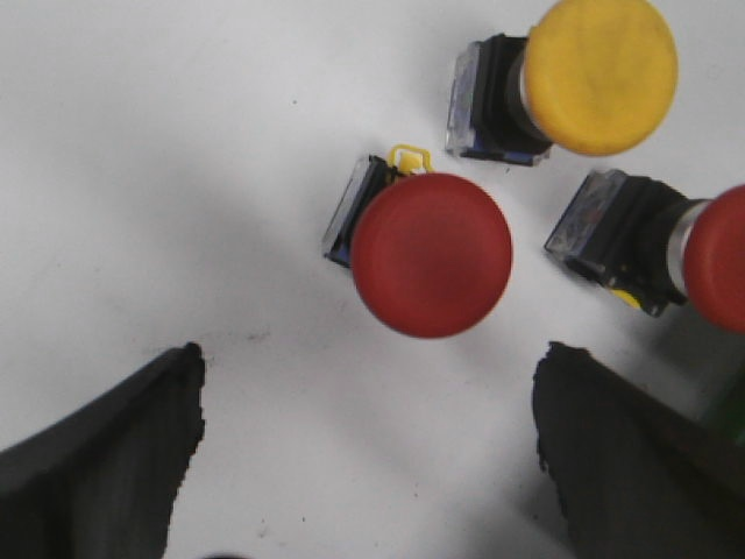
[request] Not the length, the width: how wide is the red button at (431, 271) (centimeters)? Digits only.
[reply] 3.8
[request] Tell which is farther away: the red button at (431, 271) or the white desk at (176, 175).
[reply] white desk
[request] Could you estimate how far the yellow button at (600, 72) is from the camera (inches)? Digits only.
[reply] 5.3
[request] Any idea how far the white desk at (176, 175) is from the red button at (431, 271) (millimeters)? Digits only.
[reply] 103
